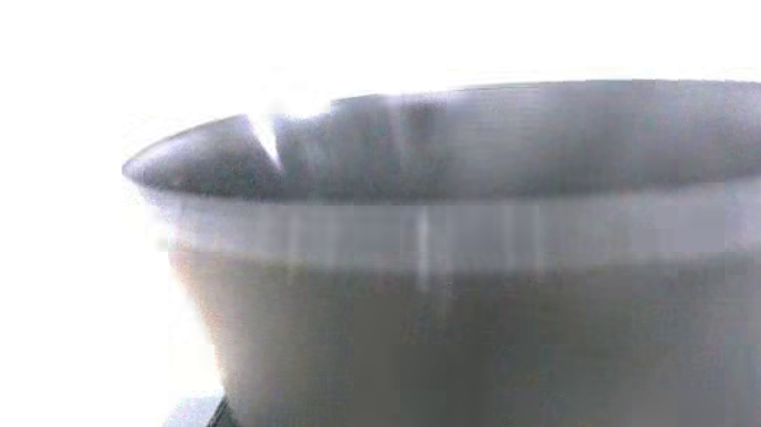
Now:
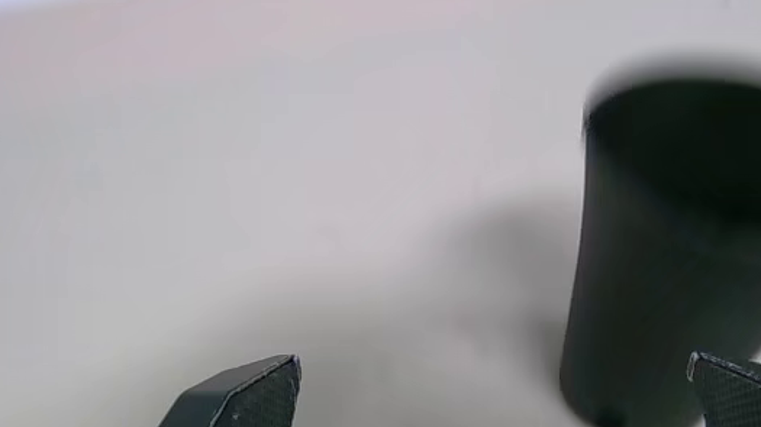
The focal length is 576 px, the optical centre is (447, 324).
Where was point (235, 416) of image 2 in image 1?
on the gripper
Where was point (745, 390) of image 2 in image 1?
on the gripper
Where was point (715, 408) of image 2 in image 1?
on the gripper
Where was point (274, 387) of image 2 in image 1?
on the gripper
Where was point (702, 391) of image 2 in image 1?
on the gripper
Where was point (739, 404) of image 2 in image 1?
on the gripper
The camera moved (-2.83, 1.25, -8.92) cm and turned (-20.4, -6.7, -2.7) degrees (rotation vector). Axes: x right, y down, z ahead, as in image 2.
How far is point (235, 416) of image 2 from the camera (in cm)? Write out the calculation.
Same point in image 1: it moves with the camera, so can't triangulate
Depth: about 7.5 cm
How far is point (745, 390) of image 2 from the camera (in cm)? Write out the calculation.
Same point in image 1: it moves with the camera, so can't triangulate
Depth: about 8.6 cm
